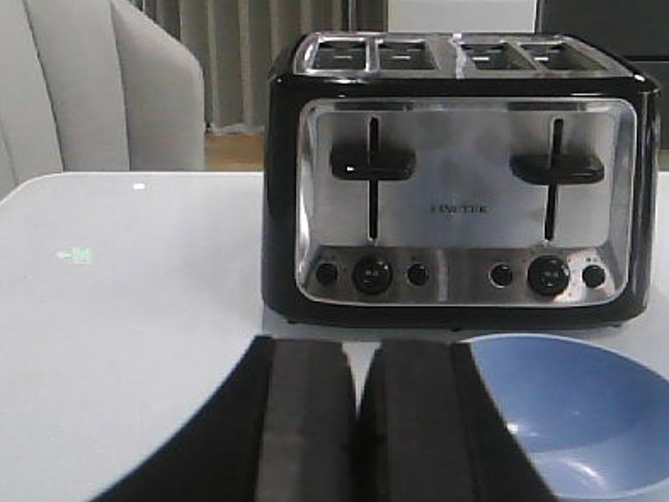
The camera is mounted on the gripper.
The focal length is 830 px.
<question>Does the spot at (239, 397) appear closer to the camera than the spot at (307, 271) in this picture? Write 1 for yes and 0 for no.</question>
<answer>1</answer>
<question>What's the range from the camera to the spot at (21, 63)? I need it in centimeters.</question>
<answer>149.9 cm</answer>
<question>What's the distance to the spot at (405, 300) from the camera position? I need it in centimeters.</question>
<answer>54.8 cm</answer>
